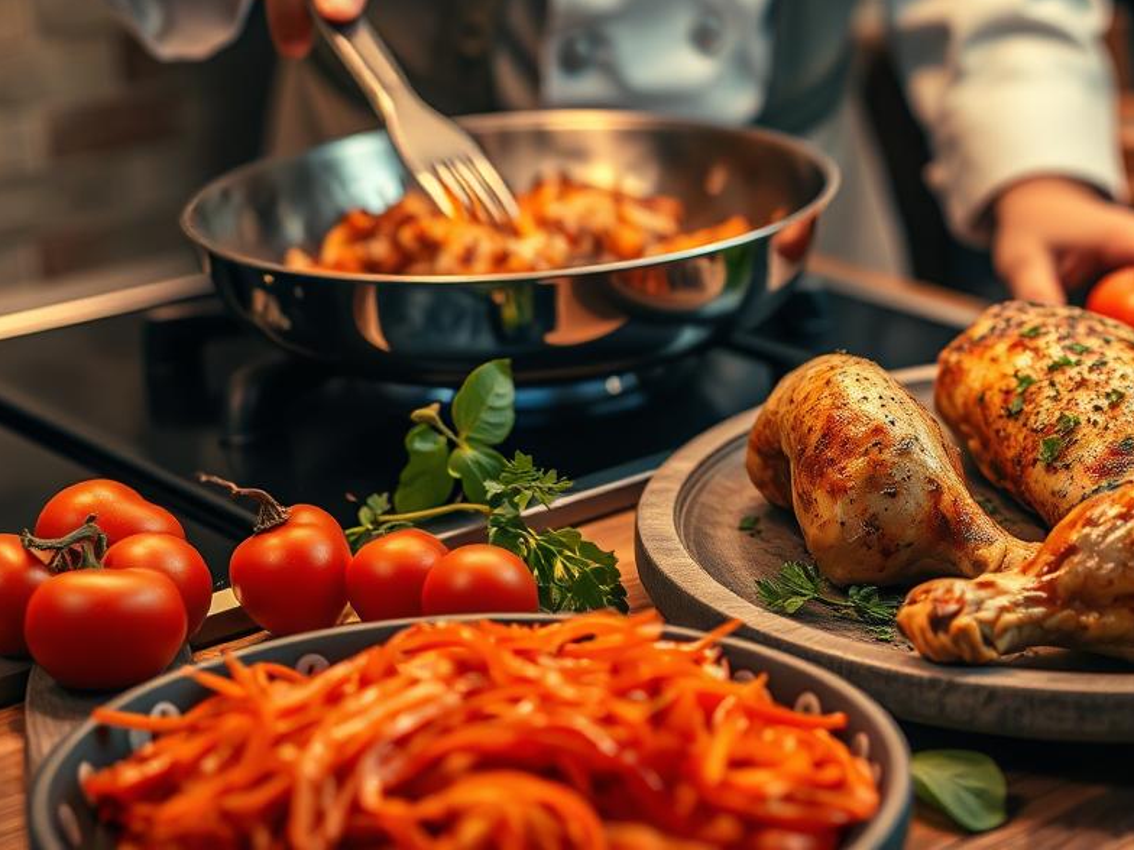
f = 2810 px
which is deeper the round wooden serving platter @ (1095, 685) or the metal fork @ (421, 129) the metal fork
Depth of the surface at (58, 99) from the viewer? I need it in meters. 1.79 metres
Check whether the surface at (467, 310) lies at a greater depth than the surface at (25, 269). no
If I'm looking through this camera, how far away is the stainless steel frying pan @ (521, 302)? I need it in meters. 1.14 metres
Please determine how far apart the stainless steel frying pan @ (521, 302) and the metal fork @ (421, 129) are. I need it in meters. 0.13 metres
Range to the surface at (624, 230)? I need it in meters. 1.26 metres
